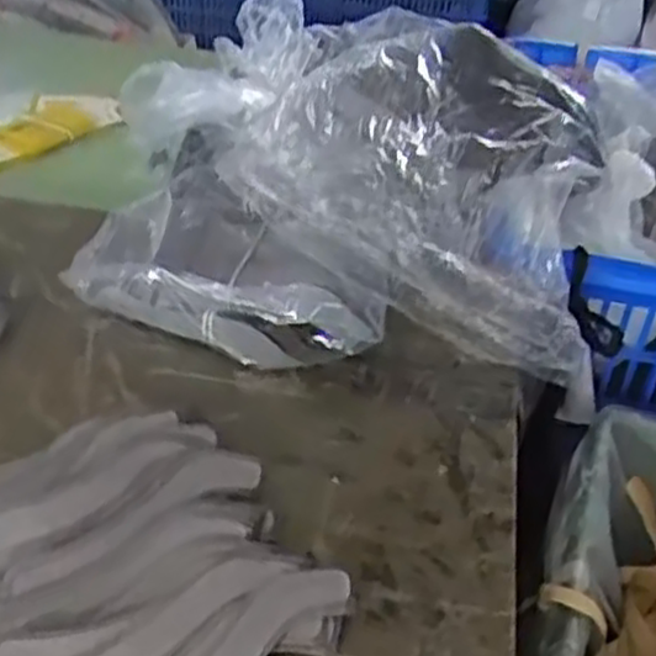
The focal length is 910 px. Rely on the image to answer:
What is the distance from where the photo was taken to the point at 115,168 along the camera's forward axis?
970 mm

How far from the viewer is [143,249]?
25.49 inches

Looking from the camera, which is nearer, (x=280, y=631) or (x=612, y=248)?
(x=280, y=631)

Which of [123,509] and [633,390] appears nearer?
[123,509]

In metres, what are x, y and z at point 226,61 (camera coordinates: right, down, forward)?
(-0.099, -0.259, 0.881)

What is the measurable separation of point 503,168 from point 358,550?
1.067 feet

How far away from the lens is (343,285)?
22.98 inches

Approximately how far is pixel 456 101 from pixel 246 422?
340 millimetres

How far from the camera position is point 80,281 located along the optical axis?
67.2 cm

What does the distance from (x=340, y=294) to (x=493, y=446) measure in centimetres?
13.8

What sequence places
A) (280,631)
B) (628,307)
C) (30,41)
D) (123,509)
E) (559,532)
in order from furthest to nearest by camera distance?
1. (30,41)
2. (628,307)
3. (559,532)
4. (123,509)
5. (280,631)

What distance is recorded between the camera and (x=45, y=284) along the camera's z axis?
691 mm

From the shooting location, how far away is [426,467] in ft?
1.822

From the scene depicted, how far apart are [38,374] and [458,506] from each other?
0.975 ft

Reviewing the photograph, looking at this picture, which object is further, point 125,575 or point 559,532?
point 559,532

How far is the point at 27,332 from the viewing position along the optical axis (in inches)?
25.50

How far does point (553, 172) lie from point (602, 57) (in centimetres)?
33.1

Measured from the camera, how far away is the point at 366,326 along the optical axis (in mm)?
576

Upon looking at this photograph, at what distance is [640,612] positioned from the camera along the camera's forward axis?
2.465 feet

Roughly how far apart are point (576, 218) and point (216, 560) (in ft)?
1.358

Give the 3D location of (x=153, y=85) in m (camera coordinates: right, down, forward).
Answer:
(-0.163, -0.226, 0.847)

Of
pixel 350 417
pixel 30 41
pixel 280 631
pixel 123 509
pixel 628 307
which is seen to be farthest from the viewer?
pixel 30 41

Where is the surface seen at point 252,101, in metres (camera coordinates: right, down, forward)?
(-0.067, -0.201, 0.807)
